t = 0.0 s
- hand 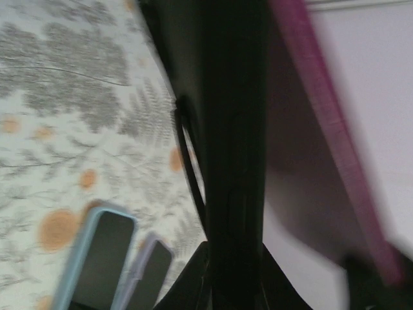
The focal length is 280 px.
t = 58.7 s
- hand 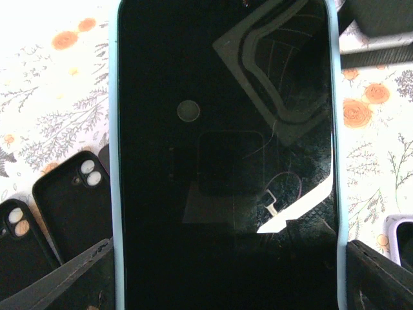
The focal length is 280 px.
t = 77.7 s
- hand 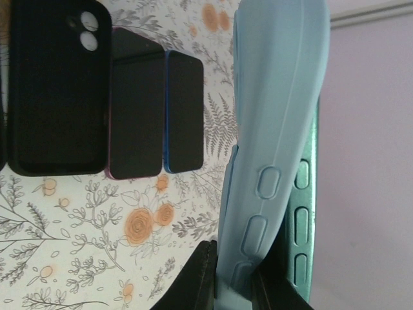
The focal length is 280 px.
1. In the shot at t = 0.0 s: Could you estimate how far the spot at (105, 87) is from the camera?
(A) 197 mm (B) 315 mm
(B)
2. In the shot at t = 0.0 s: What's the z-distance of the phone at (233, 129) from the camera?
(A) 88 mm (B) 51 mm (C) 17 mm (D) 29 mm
(B)
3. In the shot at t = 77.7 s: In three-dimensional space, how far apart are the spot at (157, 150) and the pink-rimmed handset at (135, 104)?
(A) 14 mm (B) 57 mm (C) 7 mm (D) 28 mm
(B)
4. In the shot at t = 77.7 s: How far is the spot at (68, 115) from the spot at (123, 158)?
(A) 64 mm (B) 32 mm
(A)
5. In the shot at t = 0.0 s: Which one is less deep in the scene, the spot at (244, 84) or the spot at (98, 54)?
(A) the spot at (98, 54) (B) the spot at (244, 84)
(B)
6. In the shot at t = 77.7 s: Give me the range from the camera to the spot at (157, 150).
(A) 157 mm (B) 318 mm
(B)
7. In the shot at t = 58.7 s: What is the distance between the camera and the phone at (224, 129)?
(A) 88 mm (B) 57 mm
(A)
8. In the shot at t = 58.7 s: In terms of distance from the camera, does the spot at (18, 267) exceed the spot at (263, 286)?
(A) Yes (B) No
(A)
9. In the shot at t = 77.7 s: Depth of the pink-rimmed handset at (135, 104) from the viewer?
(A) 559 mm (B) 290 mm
(B)
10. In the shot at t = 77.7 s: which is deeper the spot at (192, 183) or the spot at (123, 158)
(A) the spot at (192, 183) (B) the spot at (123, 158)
(A)
